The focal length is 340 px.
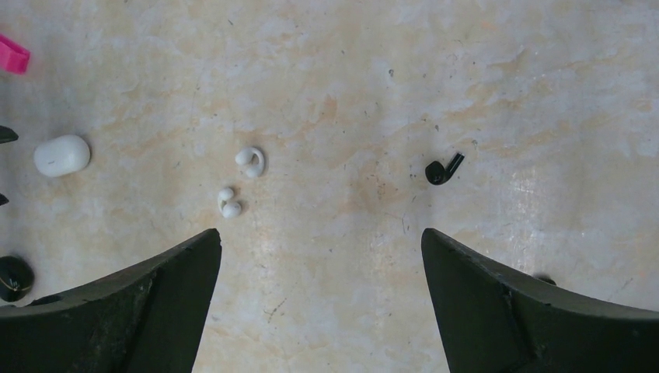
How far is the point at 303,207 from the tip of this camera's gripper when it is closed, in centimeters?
14.8

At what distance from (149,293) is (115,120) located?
0.34m

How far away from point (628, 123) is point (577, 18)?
0.257ft

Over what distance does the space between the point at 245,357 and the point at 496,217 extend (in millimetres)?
262

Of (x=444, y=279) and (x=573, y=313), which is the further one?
(x=444, y=279)

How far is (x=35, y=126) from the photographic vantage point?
0.39m

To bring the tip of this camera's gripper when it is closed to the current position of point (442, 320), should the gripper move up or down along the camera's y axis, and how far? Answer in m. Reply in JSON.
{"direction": "down", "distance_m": 0.028}

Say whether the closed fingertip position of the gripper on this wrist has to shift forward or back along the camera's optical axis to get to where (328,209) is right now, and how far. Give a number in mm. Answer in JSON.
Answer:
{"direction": "forward", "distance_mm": 140}

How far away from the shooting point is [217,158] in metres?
0.32

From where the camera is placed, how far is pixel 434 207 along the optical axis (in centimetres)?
26.2

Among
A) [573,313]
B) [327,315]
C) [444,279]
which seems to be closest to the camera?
[573,313]

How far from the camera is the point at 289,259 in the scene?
0.30 meters

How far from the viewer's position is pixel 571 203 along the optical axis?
0.766 ft

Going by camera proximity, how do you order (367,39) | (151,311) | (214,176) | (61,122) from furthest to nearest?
(61,122)
(214,176)
(367,39)
(151,311)

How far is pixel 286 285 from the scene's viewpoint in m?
0.31

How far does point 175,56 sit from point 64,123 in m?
0.17

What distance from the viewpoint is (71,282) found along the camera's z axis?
39.2cm

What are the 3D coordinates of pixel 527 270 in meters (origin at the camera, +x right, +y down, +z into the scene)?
(0.145, 0.060, 0.245)

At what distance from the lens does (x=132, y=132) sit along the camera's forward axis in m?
0.35

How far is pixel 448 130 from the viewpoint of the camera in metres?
0.26

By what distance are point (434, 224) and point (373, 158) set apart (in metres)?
0.07

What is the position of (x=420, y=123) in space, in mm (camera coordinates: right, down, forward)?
(70, -50, 261)

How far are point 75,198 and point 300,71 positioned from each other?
303 mm

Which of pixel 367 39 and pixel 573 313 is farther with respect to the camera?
pixel 367 39

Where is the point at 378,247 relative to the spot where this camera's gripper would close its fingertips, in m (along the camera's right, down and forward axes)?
(0.044, 0.028, 0.129)

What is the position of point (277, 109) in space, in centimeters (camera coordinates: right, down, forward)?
(-4.6, -7.0, 29.7)

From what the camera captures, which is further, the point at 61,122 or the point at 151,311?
the point at 61,122
